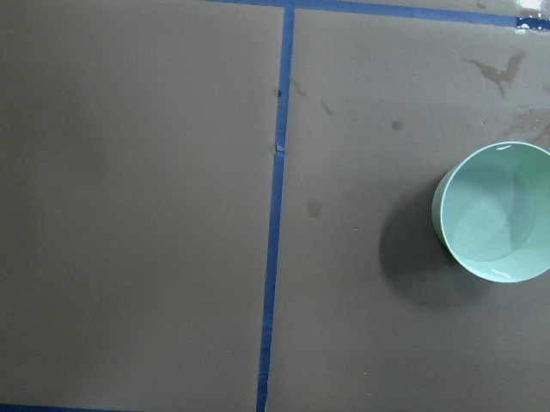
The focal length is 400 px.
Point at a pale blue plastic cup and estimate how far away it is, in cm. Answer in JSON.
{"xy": [491, 201], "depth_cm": 37.1}
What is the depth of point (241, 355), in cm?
37.5
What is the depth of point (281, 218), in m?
0.369
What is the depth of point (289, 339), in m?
0.376
